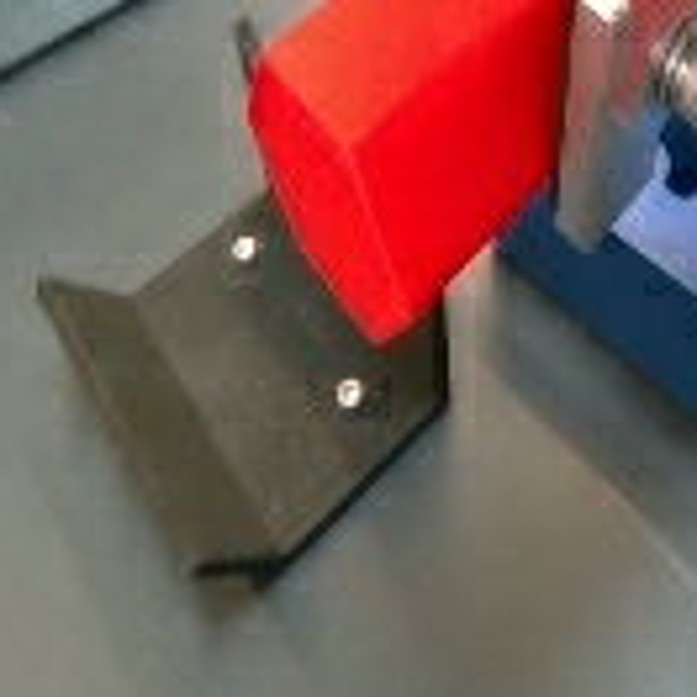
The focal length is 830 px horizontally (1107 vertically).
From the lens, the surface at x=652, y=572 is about 10.9 in away.
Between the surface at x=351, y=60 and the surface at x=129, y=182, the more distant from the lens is the surface at x=129, y=182.
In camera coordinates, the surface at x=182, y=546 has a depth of 10.5 in.
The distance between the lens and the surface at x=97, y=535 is 12.5 in.
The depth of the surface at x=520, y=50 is 4.8 in.
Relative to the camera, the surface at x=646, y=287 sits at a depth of 11.2 in.
